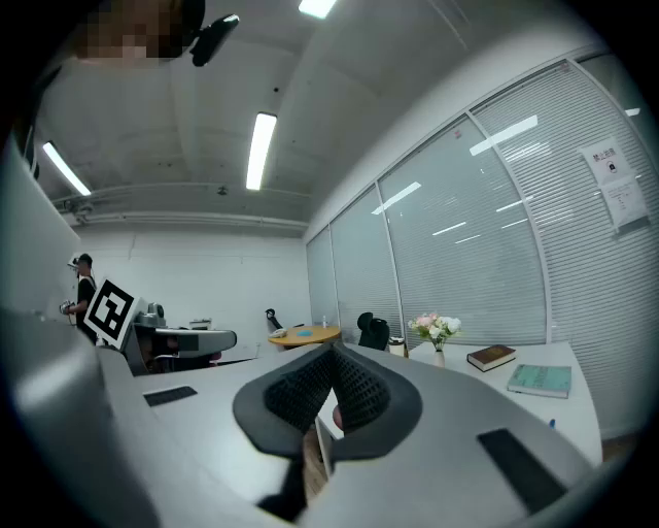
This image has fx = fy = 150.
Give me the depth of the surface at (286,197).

The camera is 3.31 meters from the surface at (286,197).

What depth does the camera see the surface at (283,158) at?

Estimated at 2.53 meters.

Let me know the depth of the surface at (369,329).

1.07 meters.

